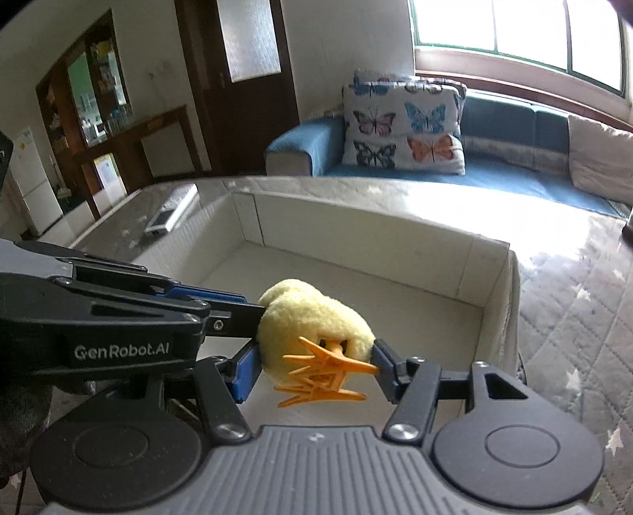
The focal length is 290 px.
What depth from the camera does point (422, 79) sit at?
1.28 meters

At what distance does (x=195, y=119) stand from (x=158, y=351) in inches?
98.99

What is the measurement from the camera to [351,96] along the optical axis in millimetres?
1336

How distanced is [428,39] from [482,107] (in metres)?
1.06

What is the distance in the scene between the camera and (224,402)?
6.8cm

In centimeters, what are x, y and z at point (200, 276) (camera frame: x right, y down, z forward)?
(-12.4, 0.3, 29.9)

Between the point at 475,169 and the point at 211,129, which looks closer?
the point at 475,169

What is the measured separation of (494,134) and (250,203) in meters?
1.66

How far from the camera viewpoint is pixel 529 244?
0.29 metres

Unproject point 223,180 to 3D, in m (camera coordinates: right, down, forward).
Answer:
(-0.187, -0.191, 0.556)

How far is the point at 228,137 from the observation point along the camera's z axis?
227.2cm

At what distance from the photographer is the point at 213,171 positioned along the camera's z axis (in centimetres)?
234.4

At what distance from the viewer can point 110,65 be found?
6.519ft

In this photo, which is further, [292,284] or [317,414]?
[317,414]

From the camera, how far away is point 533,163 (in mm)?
1277

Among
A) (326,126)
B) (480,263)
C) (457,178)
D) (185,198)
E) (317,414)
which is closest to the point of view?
(317,414)

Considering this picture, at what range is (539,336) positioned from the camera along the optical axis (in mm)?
199

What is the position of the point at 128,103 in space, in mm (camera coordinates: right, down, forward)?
(-1773, -1612, 2010)

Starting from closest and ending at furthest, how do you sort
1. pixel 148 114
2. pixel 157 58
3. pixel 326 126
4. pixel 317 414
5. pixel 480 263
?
pixel 317 414 → pixel 480 263 → pixel 326 126 → pixel 157 58 → pixel 148 114

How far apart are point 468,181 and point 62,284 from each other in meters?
1.42

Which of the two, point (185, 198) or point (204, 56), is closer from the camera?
point (185, 198)

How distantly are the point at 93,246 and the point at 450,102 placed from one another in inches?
60.78

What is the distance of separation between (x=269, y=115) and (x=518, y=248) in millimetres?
2182
